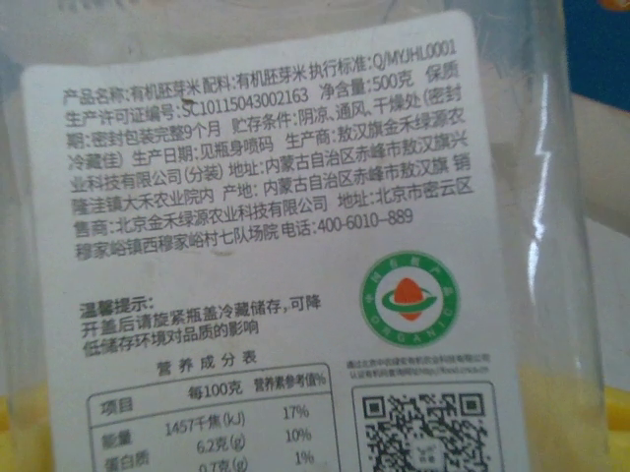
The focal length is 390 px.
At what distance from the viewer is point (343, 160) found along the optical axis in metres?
0.069

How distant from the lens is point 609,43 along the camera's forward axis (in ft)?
1.615

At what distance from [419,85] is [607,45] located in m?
0.595

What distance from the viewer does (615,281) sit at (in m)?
0.470

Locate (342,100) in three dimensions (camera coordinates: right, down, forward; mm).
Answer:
(5, -24, 70)

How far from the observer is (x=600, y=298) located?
449 mm

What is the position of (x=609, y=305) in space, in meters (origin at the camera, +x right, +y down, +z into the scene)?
(0.341, 0.081, 0.444)

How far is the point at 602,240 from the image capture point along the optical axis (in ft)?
1.711

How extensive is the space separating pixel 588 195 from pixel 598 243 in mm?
123

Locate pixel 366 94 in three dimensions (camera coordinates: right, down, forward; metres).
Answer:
(0.009, -0.026, 0.070)

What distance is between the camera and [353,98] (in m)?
0.070

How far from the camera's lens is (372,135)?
70 millimetres

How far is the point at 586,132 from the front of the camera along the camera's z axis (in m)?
0.559

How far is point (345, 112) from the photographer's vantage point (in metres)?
0.069
